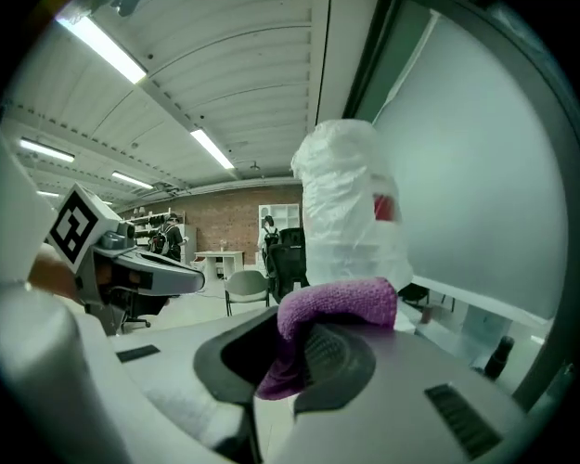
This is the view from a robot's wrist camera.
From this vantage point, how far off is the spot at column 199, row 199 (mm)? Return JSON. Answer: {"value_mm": 3726}
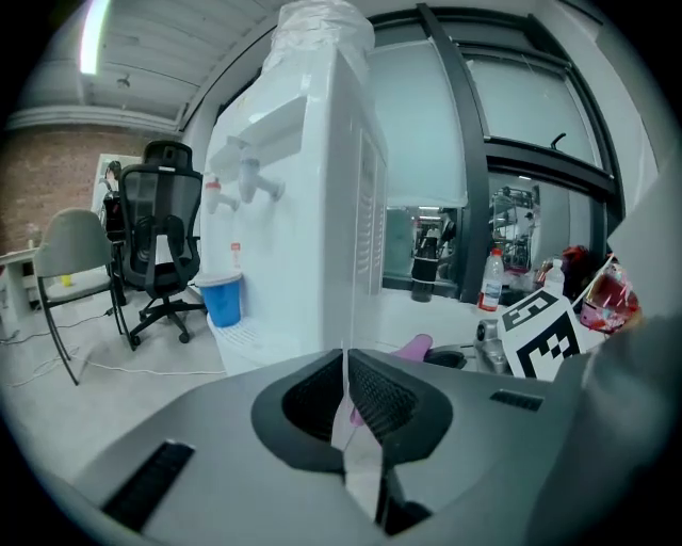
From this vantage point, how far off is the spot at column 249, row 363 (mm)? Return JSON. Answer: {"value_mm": 175}
